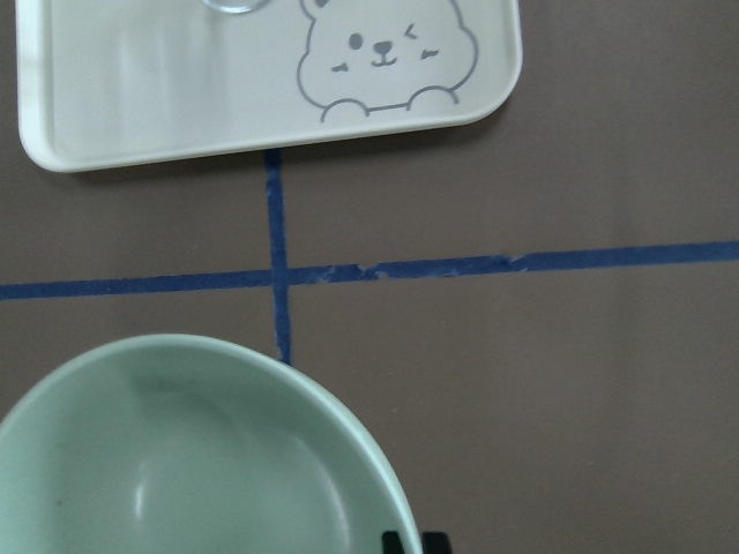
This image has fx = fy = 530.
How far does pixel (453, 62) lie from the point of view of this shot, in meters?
I'd estimate 0.294 m.
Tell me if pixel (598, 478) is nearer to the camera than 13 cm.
No.
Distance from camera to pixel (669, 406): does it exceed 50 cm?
No.
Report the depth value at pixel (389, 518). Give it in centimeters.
The camera is 17.9 cm from pixel (389, 518).
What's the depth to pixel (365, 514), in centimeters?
Maybe 18.5 cm.
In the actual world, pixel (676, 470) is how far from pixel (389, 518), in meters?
Straight line: 0.173 m.
